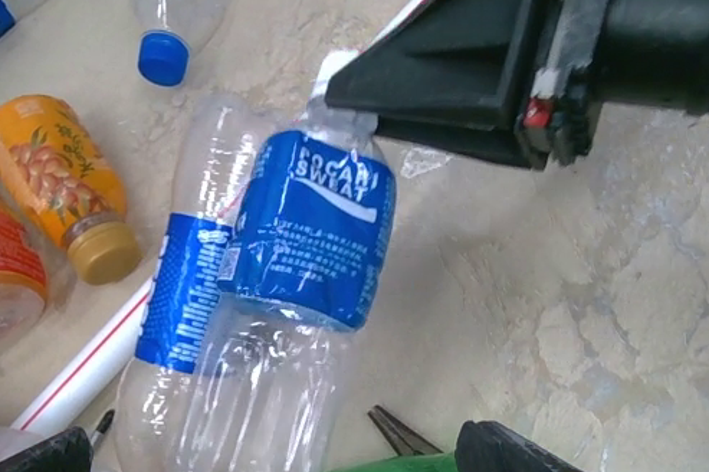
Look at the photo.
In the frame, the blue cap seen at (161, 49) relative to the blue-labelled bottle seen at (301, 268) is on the left.
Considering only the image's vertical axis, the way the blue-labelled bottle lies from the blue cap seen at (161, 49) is down.
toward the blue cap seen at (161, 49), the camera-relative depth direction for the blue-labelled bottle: farther
